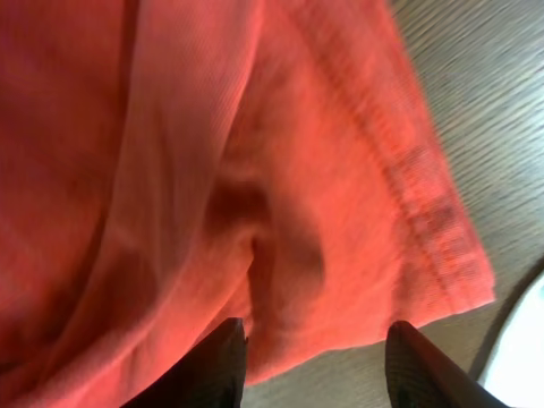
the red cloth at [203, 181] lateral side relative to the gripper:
left
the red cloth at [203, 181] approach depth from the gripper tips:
5.0 cm
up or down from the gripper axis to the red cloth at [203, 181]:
up
